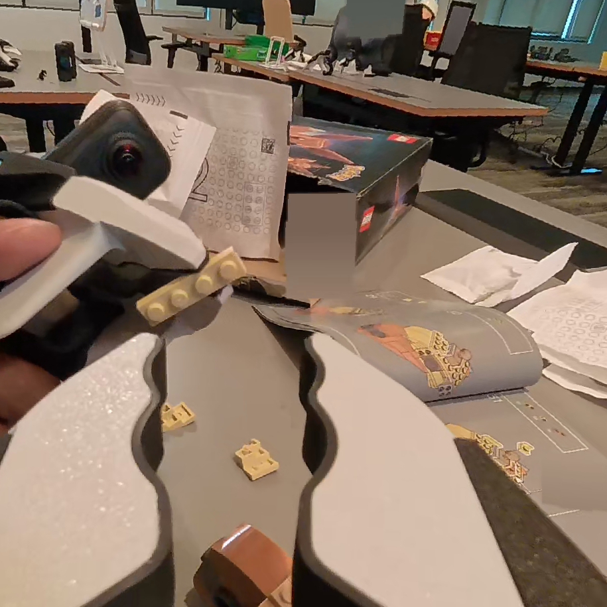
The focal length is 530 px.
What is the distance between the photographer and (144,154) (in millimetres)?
270

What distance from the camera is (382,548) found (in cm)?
7.2

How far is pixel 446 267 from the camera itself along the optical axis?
51.9 centimetres

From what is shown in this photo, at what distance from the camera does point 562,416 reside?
1.124 feet

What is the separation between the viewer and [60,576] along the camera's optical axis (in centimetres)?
6.1

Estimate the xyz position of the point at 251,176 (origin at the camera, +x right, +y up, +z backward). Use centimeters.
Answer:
(-4.6, 10.2, -46.3)

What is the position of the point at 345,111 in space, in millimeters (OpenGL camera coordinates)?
(187, 957, -2967)

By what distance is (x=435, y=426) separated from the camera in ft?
0.323

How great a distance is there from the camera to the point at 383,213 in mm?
539

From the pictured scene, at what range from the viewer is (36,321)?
0.188 meters

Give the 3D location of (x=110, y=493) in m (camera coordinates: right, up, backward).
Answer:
(-0.029, -0.029, -0.075)

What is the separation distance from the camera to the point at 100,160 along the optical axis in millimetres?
260
